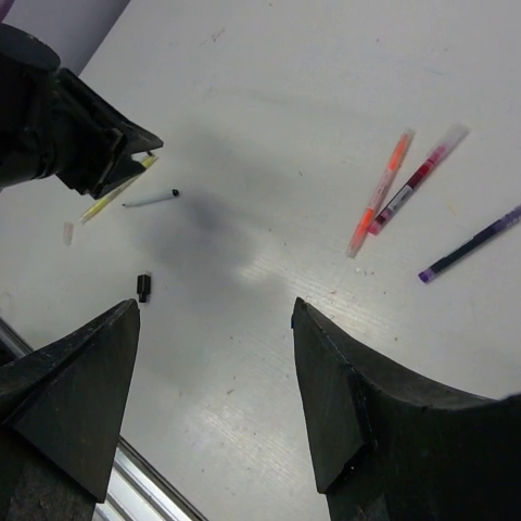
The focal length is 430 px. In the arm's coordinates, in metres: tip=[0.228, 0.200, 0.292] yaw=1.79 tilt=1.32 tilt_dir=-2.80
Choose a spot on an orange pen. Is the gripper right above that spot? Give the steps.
Orange pen: at (402, 147)
Spot straight below the gripper: (360, 394)
Error right in the image ≈ 0.072 m
Error up in the image ≈ 0.247 m
Image right, in the arm's axes = (cos(yaw), sin(yaw)) = (cos(1.79), sin(1.79)) = (-0.217, 0.976)
Image up, in the arm's axes = (-sin(yaw), cos(yaw)) = (-0.976, -0.217)
Move = error right * image right + error up * image up = 0.072 * (-0.217, 0.976) + 0.247 * (-0.976, -0.217) = (-0.257, 0.017) m
Target = tip + move = (0.228, 0.200) + (-0.257, 0.017) = (-0.029, 0.217) m
Length of the move = sqrt((-0.257)^2 + 0.017^2) = 0.258 m
Lined up (within 0.02 m)? 0.258 >= 0.02, so no
